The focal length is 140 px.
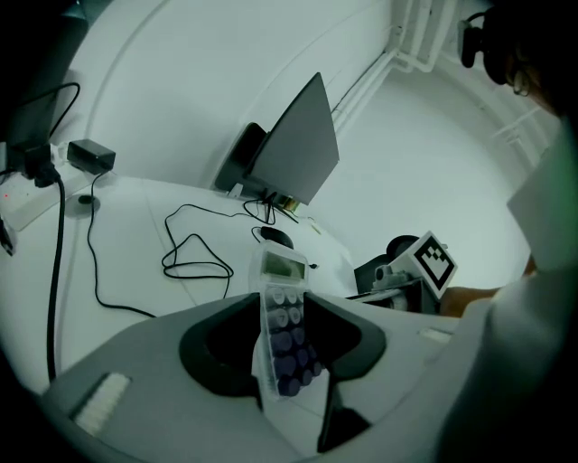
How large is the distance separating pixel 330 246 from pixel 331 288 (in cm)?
47.8

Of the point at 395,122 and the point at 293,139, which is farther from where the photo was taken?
the point at 395,122

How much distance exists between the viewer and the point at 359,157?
103.9 centimetres

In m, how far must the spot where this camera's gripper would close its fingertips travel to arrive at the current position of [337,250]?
0.789

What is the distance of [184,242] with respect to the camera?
7.31 inches

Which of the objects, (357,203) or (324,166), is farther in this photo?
(357,203)

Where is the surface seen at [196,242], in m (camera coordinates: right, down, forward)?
(-0.152, 0.022, 0.204)

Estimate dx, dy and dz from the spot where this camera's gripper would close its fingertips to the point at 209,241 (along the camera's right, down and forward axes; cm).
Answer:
(-15.0, -3.1, 11.8)

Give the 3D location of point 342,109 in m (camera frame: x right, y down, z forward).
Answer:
(0.395, -0.854, 0.741)

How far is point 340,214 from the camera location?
1.168 metres

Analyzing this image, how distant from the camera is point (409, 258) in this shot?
13.2 centimetres

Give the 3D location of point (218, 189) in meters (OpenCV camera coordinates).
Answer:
(-0.247, -0.144, 0.445)

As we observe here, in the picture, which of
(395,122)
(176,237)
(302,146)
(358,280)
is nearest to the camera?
(176,237)

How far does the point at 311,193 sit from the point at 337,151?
288 mm

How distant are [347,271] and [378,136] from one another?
4.039 feet

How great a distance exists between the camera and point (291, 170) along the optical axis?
48.2 cm

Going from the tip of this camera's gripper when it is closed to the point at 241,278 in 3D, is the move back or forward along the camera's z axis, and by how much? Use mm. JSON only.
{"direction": "forward", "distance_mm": 100}

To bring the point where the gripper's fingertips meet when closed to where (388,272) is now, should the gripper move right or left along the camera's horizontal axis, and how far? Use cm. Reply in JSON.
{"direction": "right", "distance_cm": 13.5}

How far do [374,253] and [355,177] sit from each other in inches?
27.53

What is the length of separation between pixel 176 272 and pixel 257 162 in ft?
1.022

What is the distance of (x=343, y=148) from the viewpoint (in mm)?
1070

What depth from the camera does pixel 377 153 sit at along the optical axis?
0.983m

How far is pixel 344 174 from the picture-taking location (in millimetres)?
1106

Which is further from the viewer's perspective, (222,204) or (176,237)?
(222,204)

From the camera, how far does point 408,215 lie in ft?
3.174

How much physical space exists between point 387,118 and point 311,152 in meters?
1.198

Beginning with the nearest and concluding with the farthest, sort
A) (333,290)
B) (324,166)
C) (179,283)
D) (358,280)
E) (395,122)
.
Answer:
(179,283) → (333,290) → (358,280) → (324,166) → (395,122)
